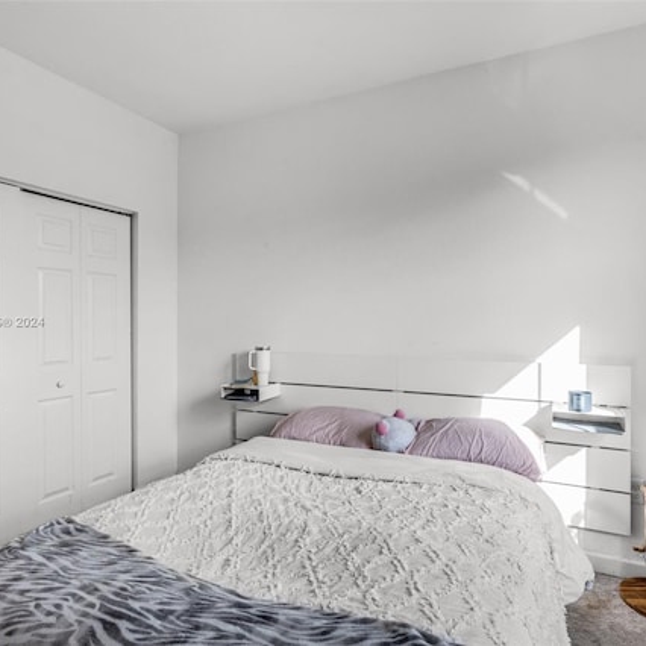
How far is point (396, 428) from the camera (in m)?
2.586
